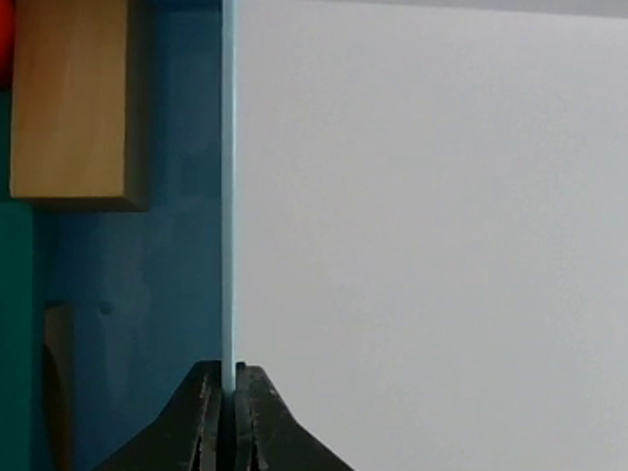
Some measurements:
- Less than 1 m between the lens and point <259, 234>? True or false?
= true
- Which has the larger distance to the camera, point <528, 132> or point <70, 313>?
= point <528, 132>
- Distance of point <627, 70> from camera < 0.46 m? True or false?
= false
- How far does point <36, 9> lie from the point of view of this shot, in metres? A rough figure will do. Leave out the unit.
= 0.14
